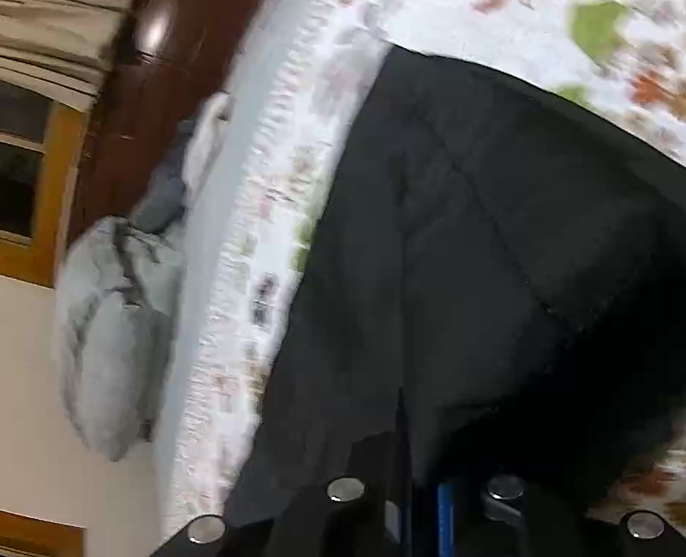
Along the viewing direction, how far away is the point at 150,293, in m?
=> Approx. 1.388 m
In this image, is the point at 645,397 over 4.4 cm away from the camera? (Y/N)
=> Y
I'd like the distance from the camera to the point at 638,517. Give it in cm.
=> Approx. 5.7 cm
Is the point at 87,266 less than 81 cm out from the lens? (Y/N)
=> N
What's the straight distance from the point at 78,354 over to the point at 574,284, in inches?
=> Approx. 64.6 in
